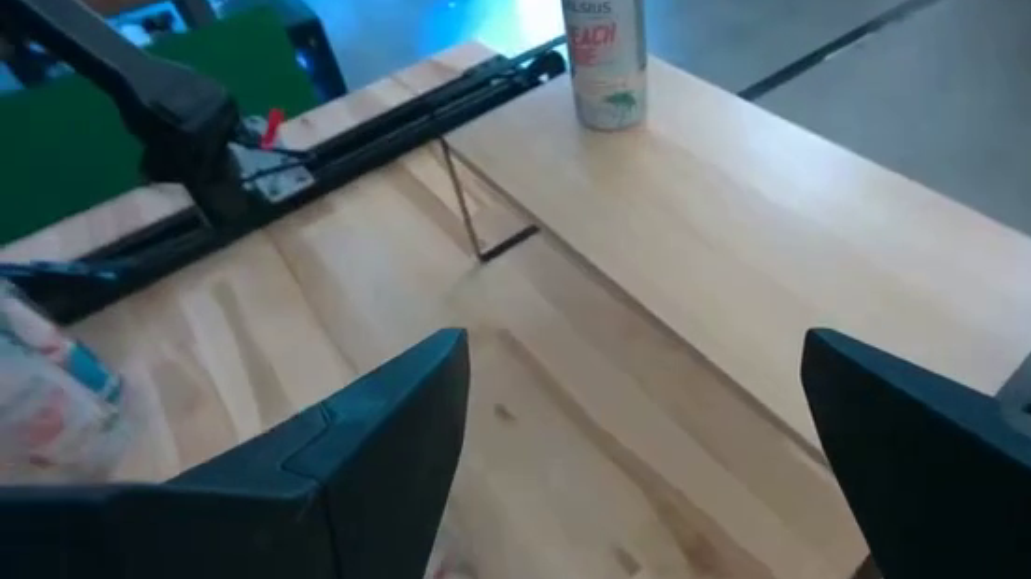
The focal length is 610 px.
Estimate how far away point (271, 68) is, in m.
1.53
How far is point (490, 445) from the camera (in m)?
0.46
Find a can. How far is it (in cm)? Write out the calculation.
Location: (611, 0)
Endpoints: (566, 28), (642, 26)
Span in the image = √((642 − 566)² + (28 − 26)²) = 76 px
True span ≈ 5.3 cm
Depth = focal length × true span / span in the image = 610 × 5.3 / 76 = 42.5 cm
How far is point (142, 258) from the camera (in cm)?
60.9
